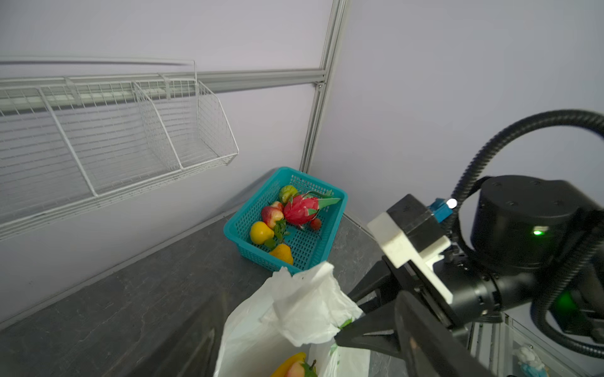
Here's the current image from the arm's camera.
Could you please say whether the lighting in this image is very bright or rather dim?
Rather dim.
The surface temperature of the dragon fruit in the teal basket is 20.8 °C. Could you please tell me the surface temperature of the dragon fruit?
The dragon fruit's surface temperature is 20.8 °C.
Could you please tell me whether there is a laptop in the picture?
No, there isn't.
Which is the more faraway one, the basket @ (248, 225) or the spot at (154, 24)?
The basket @ (248, 225)
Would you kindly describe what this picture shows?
A black robot arm and gripper reach toward a white bag with colourful items inside, near a teal basket of fruit on a dark grey surface and a white wire rack against a pale wall.
